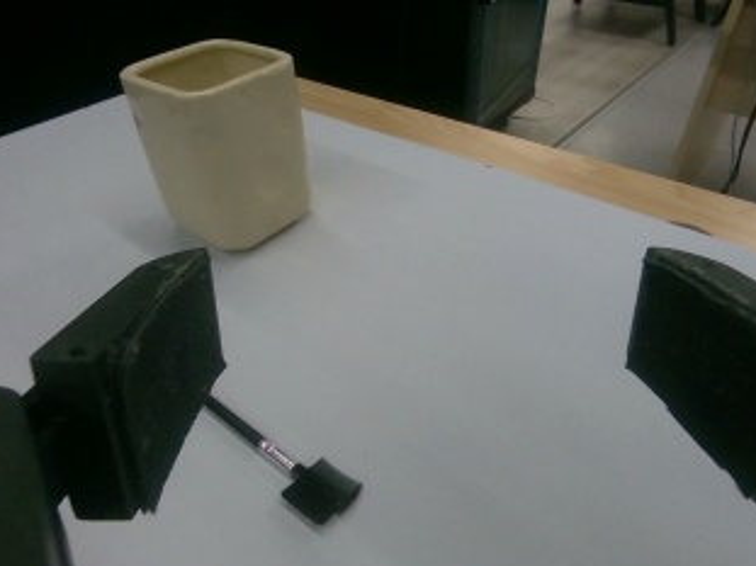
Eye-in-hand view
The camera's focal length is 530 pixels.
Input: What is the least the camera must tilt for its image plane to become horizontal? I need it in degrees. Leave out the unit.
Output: 50
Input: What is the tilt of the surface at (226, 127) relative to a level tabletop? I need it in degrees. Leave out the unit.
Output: 90
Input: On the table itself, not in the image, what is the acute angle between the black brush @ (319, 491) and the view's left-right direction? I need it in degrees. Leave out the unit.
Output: 35
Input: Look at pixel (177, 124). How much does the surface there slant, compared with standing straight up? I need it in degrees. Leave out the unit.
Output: 0
